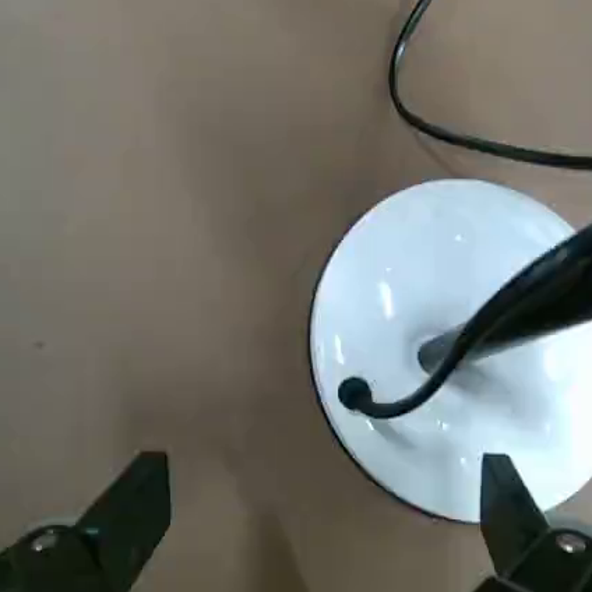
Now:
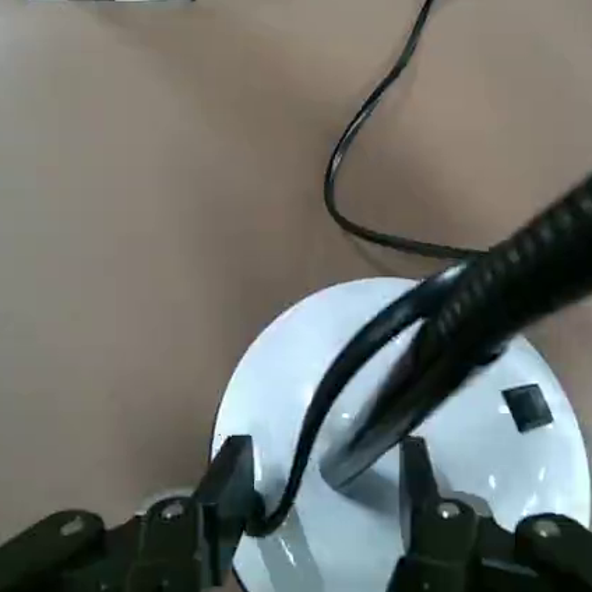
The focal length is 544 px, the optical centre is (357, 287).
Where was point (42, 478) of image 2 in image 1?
[164, 361]
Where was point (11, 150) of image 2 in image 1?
[78, 43]
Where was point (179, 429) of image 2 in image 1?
[276, 317]
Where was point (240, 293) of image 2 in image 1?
[318, 190]
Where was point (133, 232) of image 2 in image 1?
[210, 130]
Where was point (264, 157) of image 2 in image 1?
[327, 48]
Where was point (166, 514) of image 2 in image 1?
on the gripper
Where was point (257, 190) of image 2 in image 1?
[324, 85]
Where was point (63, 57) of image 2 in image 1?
out of view
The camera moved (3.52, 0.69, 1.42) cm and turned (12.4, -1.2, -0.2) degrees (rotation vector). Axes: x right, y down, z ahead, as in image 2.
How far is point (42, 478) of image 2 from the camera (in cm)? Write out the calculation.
Match in image 1: (164, 361)
Lens distortion: small
With the camera's turn undone = (164, 361) rotated by (-12.4, 1.2, 0.2) degrees = (166, 485)
Shift in x = 166 - 42 = 124 px
Pixels from centre = 166 - 357 = -191 px
Depth = (focal length × move right - pixels from centre × move ahead) / shift = (544 × 3.52 - (-191) × 1.42) / 124 = (1914.88 - (-271.22)) / 124 = 2186.1 / 124 = 17.6 cm
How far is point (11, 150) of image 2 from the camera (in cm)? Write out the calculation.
Match in image 1: (78, 43)
Lens distortion: small
With the camera's turn undone = (78, 43) rotated by (-12.4, 1.2, 0.2) degrees = (111, 175)
Shift in x = 111 - 11 = 100 px
Pixels from centre = 111 - 357 = -246 px
Depth = (focal length × move right - pixels from centre × move ahead) / shift = (544 × 3.52 - (-246) × 1.42) / 100 = (1914.88 - (-349.32)) / 100 = 2264.2 / 100 = 22.6 cm
